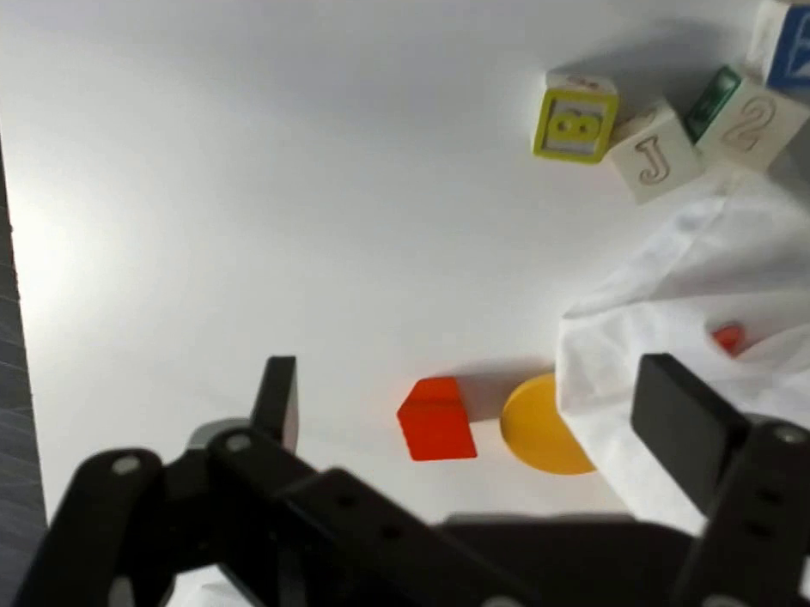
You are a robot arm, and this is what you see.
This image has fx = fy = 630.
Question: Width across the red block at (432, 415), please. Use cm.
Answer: 3.9 centimetres

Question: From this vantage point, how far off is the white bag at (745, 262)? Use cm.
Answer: 27.7 centimetres

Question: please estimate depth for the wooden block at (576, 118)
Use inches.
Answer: 10.4 inches

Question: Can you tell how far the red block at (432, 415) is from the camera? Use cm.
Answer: 37.0 centimetres

